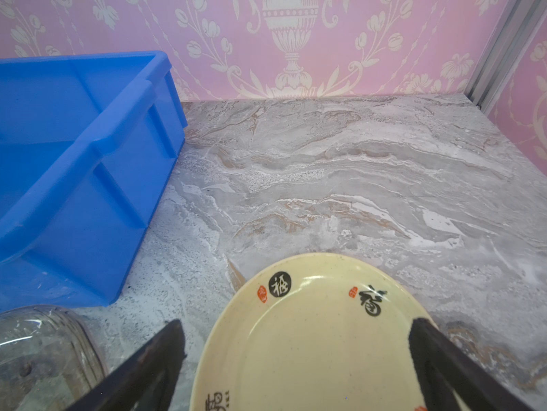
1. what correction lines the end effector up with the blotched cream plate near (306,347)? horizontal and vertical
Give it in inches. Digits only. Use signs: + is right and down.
(0.3, 2.6)
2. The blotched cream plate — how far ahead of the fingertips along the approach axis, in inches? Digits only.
1.5
